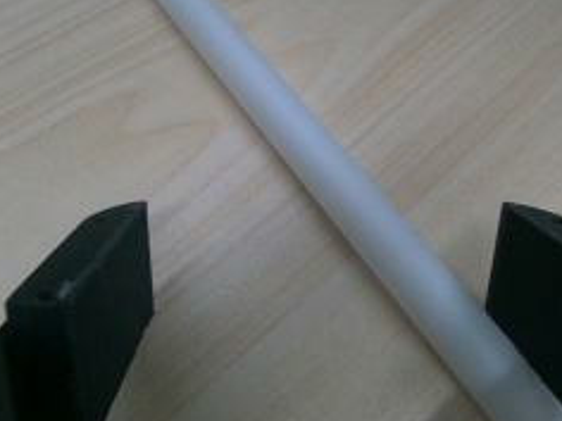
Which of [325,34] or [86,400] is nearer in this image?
[86,400]

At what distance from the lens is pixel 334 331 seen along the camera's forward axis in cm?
10.5

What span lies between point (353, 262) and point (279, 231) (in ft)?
0.058

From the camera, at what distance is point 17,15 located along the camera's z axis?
149 mm

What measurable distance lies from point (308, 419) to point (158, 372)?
0.099 feet

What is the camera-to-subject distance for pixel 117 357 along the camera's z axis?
0.078m

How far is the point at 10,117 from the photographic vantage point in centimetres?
13.1

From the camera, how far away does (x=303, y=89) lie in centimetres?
13.6

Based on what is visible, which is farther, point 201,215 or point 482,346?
point 201,215

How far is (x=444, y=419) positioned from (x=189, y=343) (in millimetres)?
51

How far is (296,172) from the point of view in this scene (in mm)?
123

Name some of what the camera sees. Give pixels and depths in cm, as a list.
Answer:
- white tube (332,172): 11.8 cm

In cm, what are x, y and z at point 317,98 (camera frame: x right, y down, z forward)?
(1.0, -2.9, 13.4)

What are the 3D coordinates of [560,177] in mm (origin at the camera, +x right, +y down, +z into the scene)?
(66, -8, 123)

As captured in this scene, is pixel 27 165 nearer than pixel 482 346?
No

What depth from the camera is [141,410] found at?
9.7 centimetres

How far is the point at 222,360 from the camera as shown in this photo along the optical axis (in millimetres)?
102
